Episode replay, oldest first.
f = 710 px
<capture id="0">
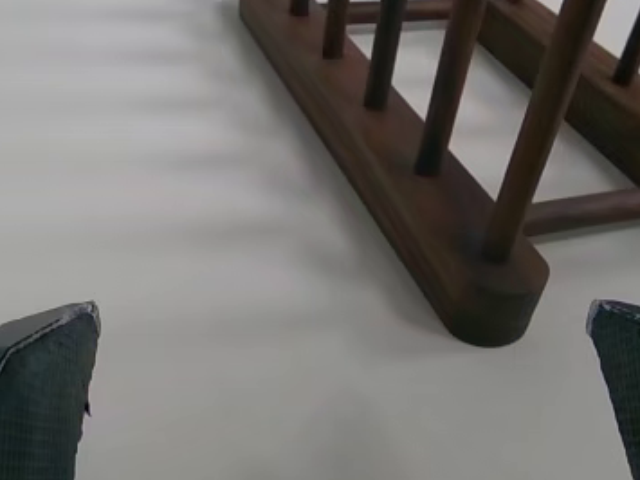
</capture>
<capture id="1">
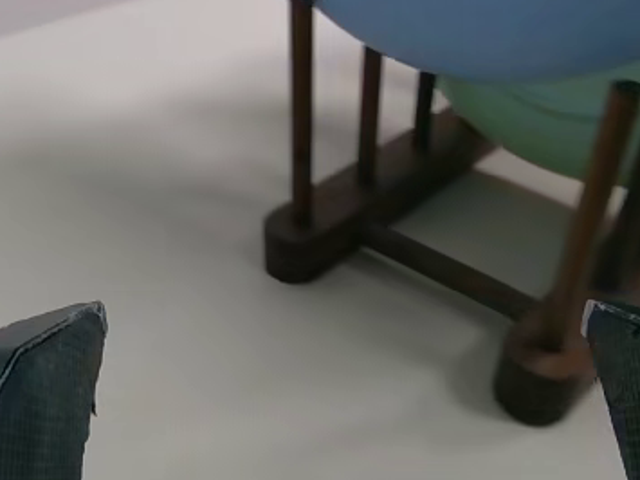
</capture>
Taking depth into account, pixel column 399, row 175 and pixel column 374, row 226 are 3.0 cm apart.
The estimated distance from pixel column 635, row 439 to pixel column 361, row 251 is 17.9 cm.
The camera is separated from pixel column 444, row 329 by 23.3 cm.
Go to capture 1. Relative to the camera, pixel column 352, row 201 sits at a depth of 26.2 cm.
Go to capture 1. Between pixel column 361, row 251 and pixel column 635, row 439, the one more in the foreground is pixel column 635, row 439.
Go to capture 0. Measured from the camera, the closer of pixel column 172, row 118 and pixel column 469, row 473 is pixel column 469, row 473.
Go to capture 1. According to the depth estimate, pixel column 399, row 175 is 27.7 cm from the camera.
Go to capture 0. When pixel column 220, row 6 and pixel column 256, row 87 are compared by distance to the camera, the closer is pixel column 256, row 87.
